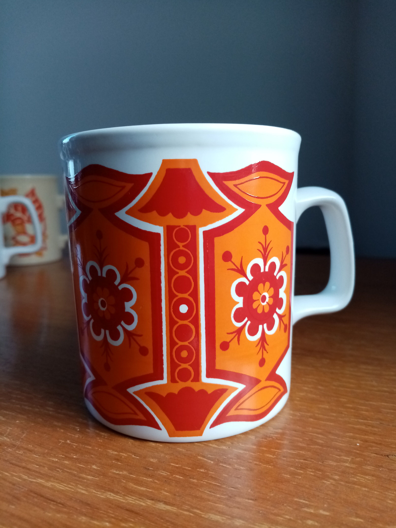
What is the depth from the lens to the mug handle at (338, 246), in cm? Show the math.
Edge pixels: (325, 188), (323, 313)
Physical size across the view ≈ 4.7 cm
Size in pixels = √((325 − 323)² + (313 − 188)²) = 125 px
Focal length ≈ 400 px
Distance from the camera = focal length × physical size / size in pixels = 400 × 4.7 / 125 = 15.0 cm
